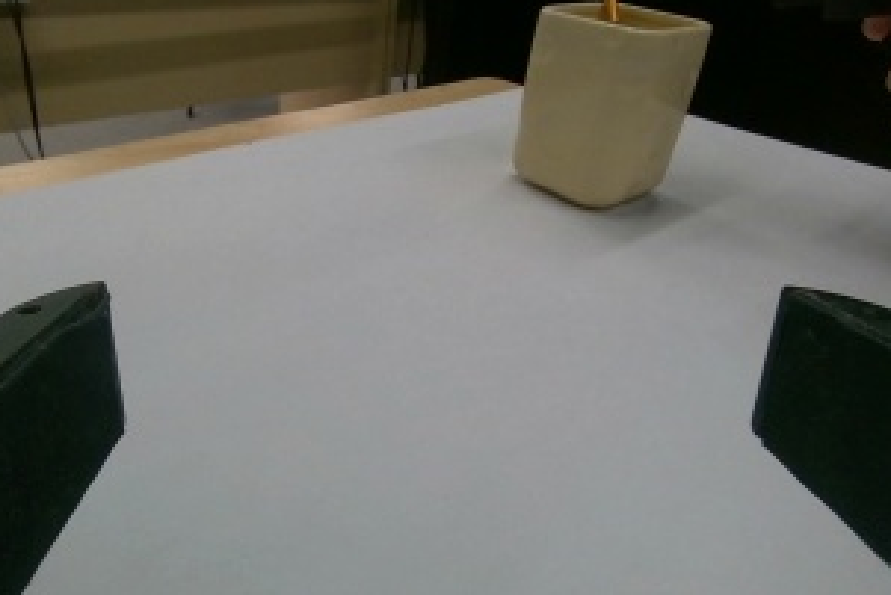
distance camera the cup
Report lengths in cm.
37.4 cm
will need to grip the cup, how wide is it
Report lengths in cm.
10.2 cm
